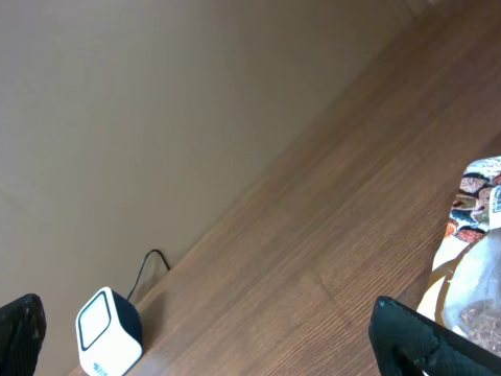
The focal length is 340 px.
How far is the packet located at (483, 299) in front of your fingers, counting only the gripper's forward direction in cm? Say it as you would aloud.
nine centimetres
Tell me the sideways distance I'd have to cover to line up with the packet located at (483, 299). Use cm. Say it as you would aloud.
right seventeen centimetres
